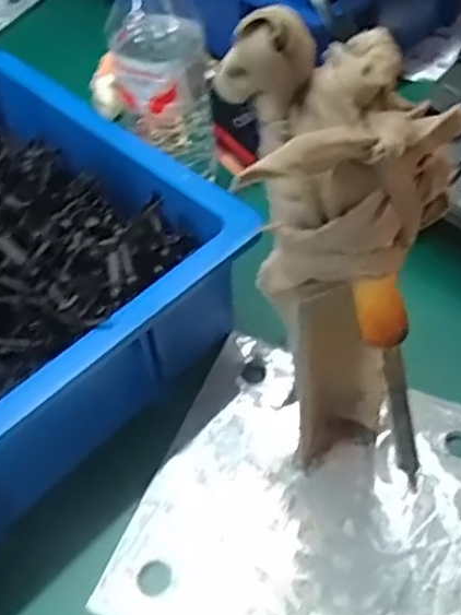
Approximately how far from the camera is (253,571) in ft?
1.332

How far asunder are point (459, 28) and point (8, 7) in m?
0.537

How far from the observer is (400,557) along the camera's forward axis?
405 millimetres

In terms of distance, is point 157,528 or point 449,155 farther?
point 449,155

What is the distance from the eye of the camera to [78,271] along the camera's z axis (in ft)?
1.390

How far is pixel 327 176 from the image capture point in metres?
0.246

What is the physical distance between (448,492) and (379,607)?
0.078 m

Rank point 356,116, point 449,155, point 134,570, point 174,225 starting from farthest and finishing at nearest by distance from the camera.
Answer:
point 449,155 > point 174,225 > point 134,570 > point 356,116

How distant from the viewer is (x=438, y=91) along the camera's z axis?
523 mm

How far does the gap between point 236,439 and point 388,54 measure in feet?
0.929

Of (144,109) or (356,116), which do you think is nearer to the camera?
(356,116)

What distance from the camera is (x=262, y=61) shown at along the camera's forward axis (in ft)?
0.747

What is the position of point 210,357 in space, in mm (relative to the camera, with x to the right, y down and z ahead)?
(-14, 34, 496)

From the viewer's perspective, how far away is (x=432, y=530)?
41.3 centimetres

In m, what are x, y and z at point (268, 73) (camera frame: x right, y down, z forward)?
(0.013, -0.081, 0.232)

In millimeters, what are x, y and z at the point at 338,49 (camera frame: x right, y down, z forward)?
(38, -92, 238)

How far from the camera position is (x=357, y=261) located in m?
0.277

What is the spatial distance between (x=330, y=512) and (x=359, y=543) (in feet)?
0.075

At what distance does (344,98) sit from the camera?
236 mm

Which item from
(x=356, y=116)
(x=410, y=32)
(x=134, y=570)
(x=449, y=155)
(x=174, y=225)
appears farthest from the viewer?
(x=410, y=32)

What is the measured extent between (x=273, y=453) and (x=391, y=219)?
0.219 meters

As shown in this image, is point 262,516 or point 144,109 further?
point 144,109

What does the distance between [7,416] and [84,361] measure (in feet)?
0.152
